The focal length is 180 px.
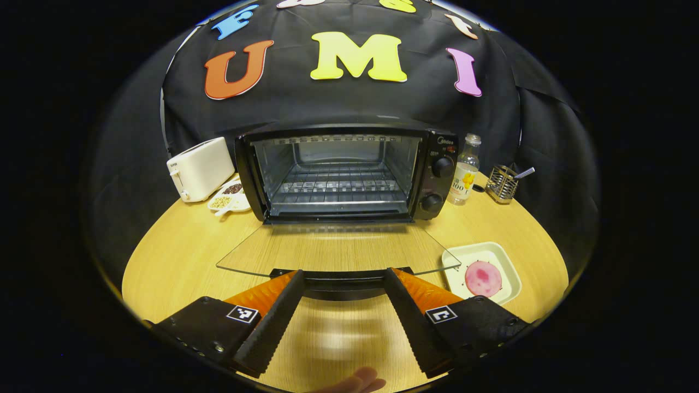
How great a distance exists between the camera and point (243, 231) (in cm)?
29.1

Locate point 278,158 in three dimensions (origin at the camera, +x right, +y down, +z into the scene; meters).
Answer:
(-0.138, -0.096, 0.324)

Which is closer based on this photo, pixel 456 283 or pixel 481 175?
pixel 456 283

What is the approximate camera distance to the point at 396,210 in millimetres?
287

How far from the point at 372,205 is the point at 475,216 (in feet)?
0.792

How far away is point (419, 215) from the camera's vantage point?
0.279 metres

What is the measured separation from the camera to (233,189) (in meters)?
0.415

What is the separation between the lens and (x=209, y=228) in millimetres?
290

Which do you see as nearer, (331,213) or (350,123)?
(350,123)

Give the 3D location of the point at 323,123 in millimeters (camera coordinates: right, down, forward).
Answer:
(-31, -113, 205)

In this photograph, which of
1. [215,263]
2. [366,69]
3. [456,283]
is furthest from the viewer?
[366,69]

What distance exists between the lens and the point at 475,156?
0.286 metres

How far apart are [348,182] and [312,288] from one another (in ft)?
0.874

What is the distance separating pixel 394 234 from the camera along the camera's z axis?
0.280 metres

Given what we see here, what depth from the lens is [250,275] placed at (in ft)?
0.680

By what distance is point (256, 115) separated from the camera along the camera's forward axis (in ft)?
1.568

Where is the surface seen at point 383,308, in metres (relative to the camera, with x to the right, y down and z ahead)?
(0.044, 0.148, 0.170)

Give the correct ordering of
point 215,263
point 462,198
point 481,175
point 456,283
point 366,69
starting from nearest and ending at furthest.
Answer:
point 456,283 < point 215,263 < point 462,198 < point 366,69 < point 481,175

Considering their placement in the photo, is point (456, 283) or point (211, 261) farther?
point (211, 261)

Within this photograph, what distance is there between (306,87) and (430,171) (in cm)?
50.1

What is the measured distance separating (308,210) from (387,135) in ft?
0.620

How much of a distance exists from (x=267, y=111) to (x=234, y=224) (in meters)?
0.437

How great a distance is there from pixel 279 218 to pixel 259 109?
0.467 metres
